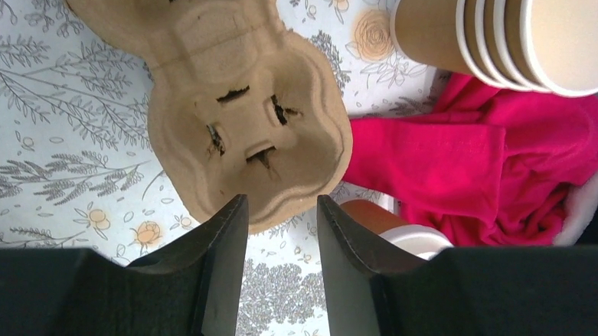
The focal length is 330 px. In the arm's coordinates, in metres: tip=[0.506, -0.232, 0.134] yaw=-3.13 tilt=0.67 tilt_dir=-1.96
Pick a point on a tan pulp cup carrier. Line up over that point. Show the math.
Tan pulp cup carrier: pixel (249, 125)
Spot straight below the gripper: (250, 153)
Gap right in the picture ≈ 0.000 m
Gap up in the picture ≈ 0.020 m
Picture right, in the arm's axes = (cos(yaw), sin(yaw)) = (cos(-3.13), sin(-3.13)) = (-1.000, -0.012)
Picture up, in the arm's axes = (-sin(yaw), cos(yaw)) = (0.012, -1.000)
Move = gap right × picture right + gap up × picture up = 0.000 × (-1.000, -0.012) + 0.020 × (0.012, -1.000) = (0.000, -0.020) m
New position = tip + move = (0.506, -0.232) + (0.000, -0.020) = (0.506, -0.252) m
Distance to move = √(0.000² + (-0.020)²) = 0.02000 m
Lined up before moving (within 0.02 m)? 0.02000 ≥ 0.02, so no
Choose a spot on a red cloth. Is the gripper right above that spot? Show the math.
Red cloth: pixel (479, 163)
Spot straight below the gripper: (250, 153)
Gap right in the picture ≈ 0.186 m
Gap up in the picture ≈ -0.018 m
Picture right, in the arm's axes = (cos(yaw), sin(yaw)) = (cos(-3.13), sin(-3.13)) = (-1.000, -0.012)
Picture up, in the arm's axes = (-sin(yaw), cos(yaw)) = (0.012, -1.000)
Move = gap right × picture right + gap up × picture up = 0.186 × (-1.000, -0.012) + (-0.018) × (0.012, -1.000) = (-0.186, 0.016) m
New position = tip + move = (0.506, -0.232) + (-0.186, 0.016) = (0.320, -0.216) m
Distance to move = √((-0.186)² + 0.016²) = 0.187 m
Lined up (within 0.02 m)? 0.187 ≥ 0.02, so no
